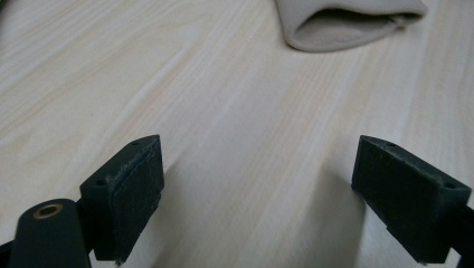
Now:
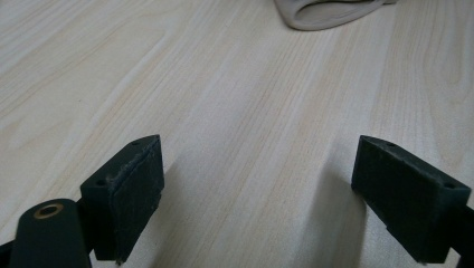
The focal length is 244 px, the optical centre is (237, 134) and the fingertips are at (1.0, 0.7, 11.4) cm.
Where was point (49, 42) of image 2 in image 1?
[65, 51]
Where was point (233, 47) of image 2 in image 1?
[252, 65]
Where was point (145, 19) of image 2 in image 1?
[164, 30]
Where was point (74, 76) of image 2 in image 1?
[87, 88]
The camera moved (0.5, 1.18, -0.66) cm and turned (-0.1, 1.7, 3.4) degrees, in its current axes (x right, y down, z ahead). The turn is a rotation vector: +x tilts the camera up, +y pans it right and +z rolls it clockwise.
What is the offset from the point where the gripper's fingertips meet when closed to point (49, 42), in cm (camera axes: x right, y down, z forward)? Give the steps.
In image 1: (65, 51)
Lens distortion: small
With the camera's turn undone = (65, 51) rotated by (0.1, -1.7, -3.4) degrees = (49, 59)
Parallax in y = 59 − 42 = 17 px
Pixels from centre = 59 − 134 = -75 px
Depth = (focal length × move down − pixels from centre × move ahead) / parallax = (244 × 1.18 − (-75) × (-0.66)) / 17 = (287.92 − 49.5) / 17 = 238.42 / 17 = 14.0 cm
Right of the camera = (x − centre x) × depth / focal length = (49 − 237) × 14.0 / 244 = -10.8 cm
Down from the camera = (y − centre y) × depth / focal length = (42 − 134) × 14.0 / 244 = -5.3 cm
From the fingertips = (right, down, depth) − fingertips = (-10.8, -5.3, 14.0) − (1.0, 0.7, 11.4) = (-11.8, -6.0, 2.6) cm
Between the fingers? no
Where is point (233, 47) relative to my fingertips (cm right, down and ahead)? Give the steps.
In image 1: (252, 65)
Lens distortion: small
With the camera's turn undone = (252, 65) rotated by (0.1, -1.7, -3.4) degrees = (241, 64)
Parallax in y = 64 − 47 = 17 px
Pixels from centre = 64 − 134 = -70 px
Depth = (focal length × move down − pixels from centre × move ahead) / parallax = (244 × 1.18 − (-70) × (-0.66)) / 17 = (287.92 − 46.2) / 17 = 241.72 / 17 = 14.2 cm
Right of the camera = (x − centre x) × depth / focal length = (233 − 237) × 14.2 / 244 = -0.2 cm
Down from the camera = (y − centre y) × depth / focal length = (47 − 134) × 14.2 / 244 = -5.1 cm
From the fingertips = (right, down, depth) − fingertips = (-0.2, -5.1, 14.2) − (1.0, 0.7, 11.4) = (-1.2, -5.8, 2.8) cm
Between the fingers? no
